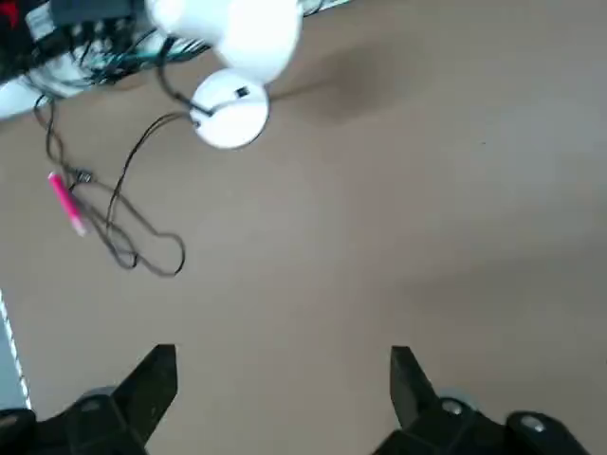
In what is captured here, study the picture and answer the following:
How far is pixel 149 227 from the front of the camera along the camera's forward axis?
68.4cm

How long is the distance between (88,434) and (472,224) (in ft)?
2.038

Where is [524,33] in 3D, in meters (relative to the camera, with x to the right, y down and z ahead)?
(0.352, -0.321, 0.587)

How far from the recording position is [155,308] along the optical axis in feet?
2.256

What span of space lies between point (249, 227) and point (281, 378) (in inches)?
10.95

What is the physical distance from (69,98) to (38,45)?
0.307 feet

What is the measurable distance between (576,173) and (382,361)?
0.440 metres

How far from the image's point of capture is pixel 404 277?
625mm

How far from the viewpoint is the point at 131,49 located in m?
0.658

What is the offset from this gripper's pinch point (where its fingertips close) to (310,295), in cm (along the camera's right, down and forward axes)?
(1.8, 5.9, 49.2)

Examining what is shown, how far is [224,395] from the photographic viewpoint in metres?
0.675

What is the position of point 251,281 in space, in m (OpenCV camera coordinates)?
(-0.096, 0.087, 0.661)

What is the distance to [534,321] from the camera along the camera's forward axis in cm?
59.9

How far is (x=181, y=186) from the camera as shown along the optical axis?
673 millimetres

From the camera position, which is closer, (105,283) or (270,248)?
(270,248)

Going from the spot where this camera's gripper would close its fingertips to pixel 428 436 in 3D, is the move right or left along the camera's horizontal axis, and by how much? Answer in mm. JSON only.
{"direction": "right", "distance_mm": 35}

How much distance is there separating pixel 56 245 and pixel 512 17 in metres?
0.909

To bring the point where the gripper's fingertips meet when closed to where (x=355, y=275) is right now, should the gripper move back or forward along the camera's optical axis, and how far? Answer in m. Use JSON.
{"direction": "forward", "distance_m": 0.480}

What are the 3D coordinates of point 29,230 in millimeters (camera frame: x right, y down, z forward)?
(-542, -4, 718)

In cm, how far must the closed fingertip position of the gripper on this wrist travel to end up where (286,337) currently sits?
51.8

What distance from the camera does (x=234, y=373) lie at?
671 mm

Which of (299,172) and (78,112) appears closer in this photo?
(299,172)

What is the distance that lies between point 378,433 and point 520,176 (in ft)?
1.631

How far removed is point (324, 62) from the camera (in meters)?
0.631
